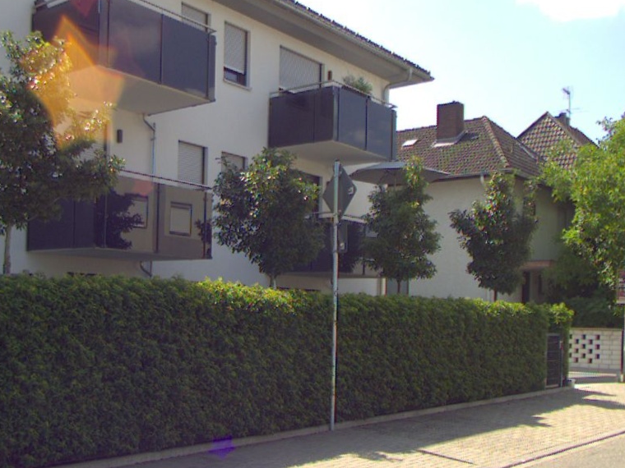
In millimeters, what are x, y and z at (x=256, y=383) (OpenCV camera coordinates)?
(-719, 1840, 10280)

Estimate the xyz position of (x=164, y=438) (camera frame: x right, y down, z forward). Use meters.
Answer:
(-1.71, 2.29, 9.19)

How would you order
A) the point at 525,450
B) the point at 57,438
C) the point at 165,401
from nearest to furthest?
the point at 57,438
the point at 165,401
the point at 525,450

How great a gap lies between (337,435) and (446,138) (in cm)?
2449

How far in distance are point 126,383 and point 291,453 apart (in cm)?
210

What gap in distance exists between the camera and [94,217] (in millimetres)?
12468

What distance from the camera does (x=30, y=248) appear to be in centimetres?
1344

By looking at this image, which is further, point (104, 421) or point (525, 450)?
point (525, 450)

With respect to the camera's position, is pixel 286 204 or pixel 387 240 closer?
pixel 286 204

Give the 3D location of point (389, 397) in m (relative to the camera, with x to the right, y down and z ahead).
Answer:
(1.21, 2.53, 13.17)

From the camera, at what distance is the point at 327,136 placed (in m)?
18.4

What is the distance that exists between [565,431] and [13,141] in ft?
28.1

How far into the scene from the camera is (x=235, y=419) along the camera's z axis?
32.5 feet

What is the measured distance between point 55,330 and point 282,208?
5.27 metres

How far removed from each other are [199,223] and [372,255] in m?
3.42

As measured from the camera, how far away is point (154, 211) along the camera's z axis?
44.4 ft

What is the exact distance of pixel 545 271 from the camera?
105 feet

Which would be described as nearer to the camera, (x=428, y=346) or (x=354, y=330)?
(x=354, y=330)

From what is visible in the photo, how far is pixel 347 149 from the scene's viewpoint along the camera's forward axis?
20082 millimetres

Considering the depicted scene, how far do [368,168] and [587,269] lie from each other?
51.4 ft

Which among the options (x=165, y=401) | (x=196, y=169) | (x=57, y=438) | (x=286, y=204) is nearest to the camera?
(x=57, y=438)

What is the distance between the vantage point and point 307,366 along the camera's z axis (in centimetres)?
1138

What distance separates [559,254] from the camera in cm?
2943
